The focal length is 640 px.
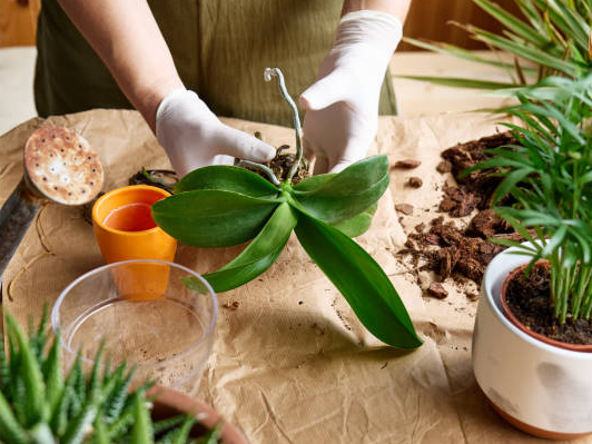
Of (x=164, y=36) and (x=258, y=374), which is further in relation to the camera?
(x=164, y=36)

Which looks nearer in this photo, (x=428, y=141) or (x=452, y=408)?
(x=452, y=408)

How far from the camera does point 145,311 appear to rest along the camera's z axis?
75cm

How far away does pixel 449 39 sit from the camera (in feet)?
7.81

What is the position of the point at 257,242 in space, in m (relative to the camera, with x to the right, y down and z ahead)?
(-0.05, 0.02, 0.76)

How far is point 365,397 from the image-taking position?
0.73 metres

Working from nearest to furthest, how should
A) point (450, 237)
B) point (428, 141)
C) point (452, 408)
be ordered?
point (452, 408) < point (450, 237) < point (428, 141)

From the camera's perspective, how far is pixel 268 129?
1.14 m

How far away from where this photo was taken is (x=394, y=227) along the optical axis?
97 centimetres

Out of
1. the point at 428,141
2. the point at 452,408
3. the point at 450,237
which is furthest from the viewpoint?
the point at 428,141

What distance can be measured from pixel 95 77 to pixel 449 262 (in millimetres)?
787

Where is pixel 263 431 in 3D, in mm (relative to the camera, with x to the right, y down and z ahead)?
(-35, 226, 690)

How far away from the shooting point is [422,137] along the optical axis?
1.14m

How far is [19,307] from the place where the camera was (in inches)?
32.2

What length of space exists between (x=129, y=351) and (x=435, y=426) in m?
0.35

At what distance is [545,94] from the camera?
0.57 meters

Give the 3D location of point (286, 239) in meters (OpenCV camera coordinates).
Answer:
(-0.01, 0.02, 0.80)

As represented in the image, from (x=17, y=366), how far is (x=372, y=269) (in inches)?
16.6

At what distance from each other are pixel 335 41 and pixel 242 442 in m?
0.77

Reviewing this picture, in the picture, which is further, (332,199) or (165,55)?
(165,55)

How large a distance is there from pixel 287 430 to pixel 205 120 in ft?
1.53

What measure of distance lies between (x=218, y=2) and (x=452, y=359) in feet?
2.35

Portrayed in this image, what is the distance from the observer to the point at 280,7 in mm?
1141
